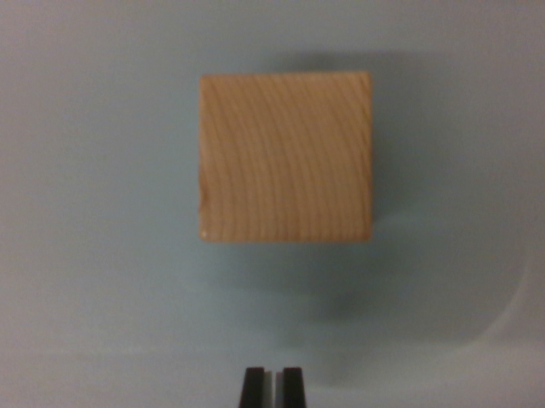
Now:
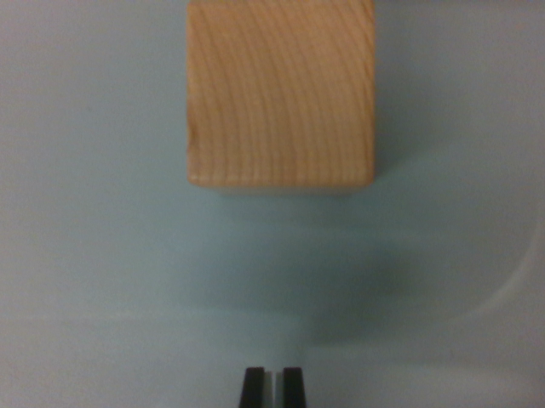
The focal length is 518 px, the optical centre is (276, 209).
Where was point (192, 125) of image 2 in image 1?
[205, 188]
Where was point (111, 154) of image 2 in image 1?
[125, 199]
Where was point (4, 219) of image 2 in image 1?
[26, 260]
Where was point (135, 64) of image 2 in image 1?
[149, 115]
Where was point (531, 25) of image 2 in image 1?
[519, 79]
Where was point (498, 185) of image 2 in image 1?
[488, 229]
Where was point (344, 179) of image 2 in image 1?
[343, 237]
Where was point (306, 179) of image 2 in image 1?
[309, 237]
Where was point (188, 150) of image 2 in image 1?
[201, 211]
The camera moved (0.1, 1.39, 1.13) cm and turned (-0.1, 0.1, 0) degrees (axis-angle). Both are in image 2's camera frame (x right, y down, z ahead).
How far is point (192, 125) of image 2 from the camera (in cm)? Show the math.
Same point in image 1: (205, 188)
Lens distortion: small
Corrected for the turn = (205, 188) rotated by (0.1, -0.1, 0) degrees = (204, 187)
Shift in y = 187 - 125 = 62 px
Pixels from centre = 187 - 209 = -22 px
Depth = (focal length × move down - pixels from centre × move ahead) / shift = (518 × 1.39 - (-22) × 1.13) / 62 = (720.02 - (-24.86)) / 62 = 744.88 / 62 = 12.0 cm
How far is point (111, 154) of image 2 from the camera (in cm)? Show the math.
Same point in image 1: (125, 199)
Lens distortion: small
Corrected for the turn = (125, 199) rotated by (0.1, -0.1, 0) degrees = (124, 198)
Shift in y = 198 - 154 = 44 px
Pixels from centre = 198 - 209 = -11 px
Depth = (focal length × move down - pixels from centre × move ahead) / shift = (518 × 1.39 - (-11) × 1.13) / 44 = (720.02 - (-12.43)) / 44 = 732.45 / 44 = 16.6 cm
